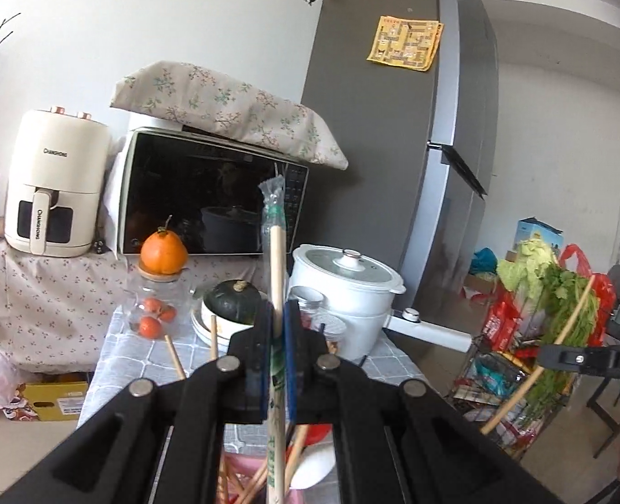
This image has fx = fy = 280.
straight-line distance point [37, 249] to point [193, 390] (cm):
51.4
point [457, 116] depth estimate (cm):
61.2
depth diff point [106, 64] - point [37, 249] (cm):
17.4
depth gap point [461, 296] vs point [395, 316] (cm):
186.6
extra depth of point [197, 78] over point [193, 390] (cm):
36.1
distance point [395, 316] to point [457, 116] (cm):
53.7
